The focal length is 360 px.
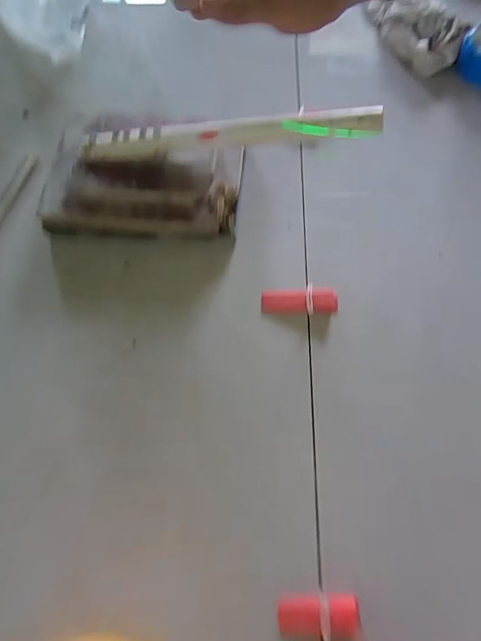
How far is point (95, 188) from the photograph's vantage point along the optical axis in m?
0.40

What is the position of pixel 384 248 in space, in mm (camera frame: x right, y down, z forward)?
(241, -126, 553)

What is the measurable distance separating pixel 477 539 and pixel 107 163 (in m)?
0.60

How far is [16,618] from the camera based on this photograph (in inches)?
13.16

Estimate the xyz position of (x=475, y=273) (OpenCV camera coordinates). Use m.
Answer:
(0.378, -0.081, 0.515)

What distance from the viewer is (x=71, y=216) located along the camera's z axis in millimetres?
419

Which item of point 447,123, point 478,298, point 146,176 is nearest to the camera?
point 146,176

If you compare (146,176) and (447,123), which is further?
(447,123)

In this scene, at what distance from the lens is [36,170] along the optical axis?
0.47 metres

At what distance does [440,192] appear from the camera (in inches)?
19.46

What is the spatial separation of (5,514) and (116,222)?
0.964ft

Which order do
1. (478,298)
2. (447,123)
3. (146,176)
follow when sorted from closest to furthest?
(146,176), (447,123), (478,298)

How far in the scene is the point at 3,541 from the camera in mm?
366

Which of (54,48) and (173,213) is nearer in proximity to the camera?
(173,213)

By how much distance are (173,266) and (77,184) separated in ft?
0.44

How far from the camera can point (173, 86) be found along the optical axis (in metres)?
0.61

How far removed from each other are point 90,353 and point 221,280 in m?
0.16

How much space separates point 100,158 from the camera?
40.4 centimetres

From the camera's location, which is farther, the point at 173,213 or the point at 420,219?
the point at 420,219

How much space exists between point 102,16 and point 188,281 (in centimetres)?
44.6

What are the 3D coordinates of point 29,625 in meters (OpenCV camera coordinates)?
(-0.156, 0.229, 0.331)

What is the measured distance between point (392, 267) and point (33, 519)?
0.54m

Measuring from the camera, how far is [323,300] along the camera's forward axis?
38.8cm
